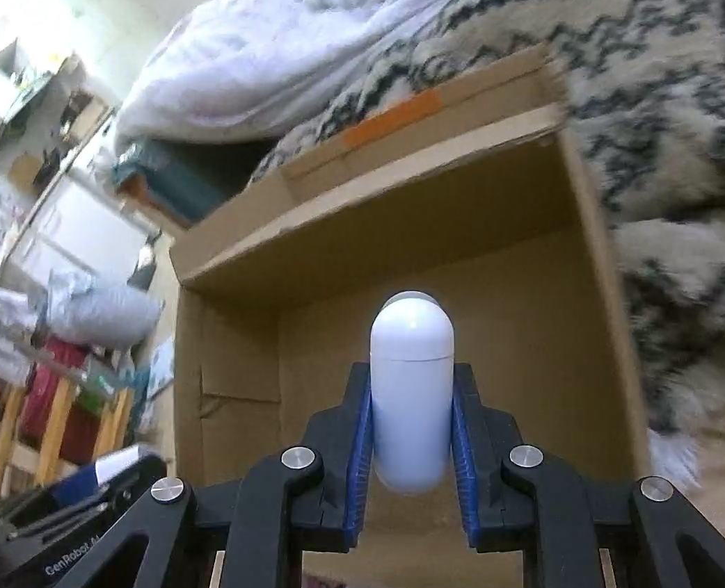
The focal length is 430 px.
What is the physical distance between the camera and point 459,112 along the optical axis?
12.93 inches

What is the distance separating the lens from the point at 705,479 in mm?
153

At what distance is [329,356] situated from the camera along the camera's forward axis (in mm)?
335

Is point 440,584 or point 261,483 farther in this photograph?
point 440,584

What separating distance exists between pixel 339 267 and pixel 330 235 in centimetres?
4.9

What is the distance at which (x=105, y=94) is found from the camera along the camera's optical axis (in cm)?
248.0

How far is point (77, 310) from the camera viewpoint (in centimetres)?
161.5

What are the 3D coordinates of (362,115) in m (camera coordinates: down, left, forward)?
(-0.176, 0.003, 0.399)

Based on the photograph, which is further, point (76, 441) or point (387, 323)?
point (76, 441)

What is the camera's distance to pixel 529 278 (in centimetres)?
25.0

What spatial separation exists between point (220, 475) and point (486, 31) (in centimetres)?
43.7

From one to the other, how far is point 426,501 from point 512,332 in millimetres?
122

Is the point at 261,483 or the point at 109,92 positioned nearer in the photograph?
the point at 261,483

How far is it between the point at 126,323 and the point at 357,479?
2100 millimetres

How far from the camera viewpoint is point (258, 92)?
0.525m

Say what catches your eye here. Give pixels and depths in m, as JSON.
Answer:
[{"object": "white capsule-shaped case", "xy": [411, 399], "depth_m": 0.100}]

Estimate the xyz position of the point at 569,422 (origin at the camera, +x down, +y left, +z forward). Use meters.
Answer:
(0.074, -0.114, 0.213)

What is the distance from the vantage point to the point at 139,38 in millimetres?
2752
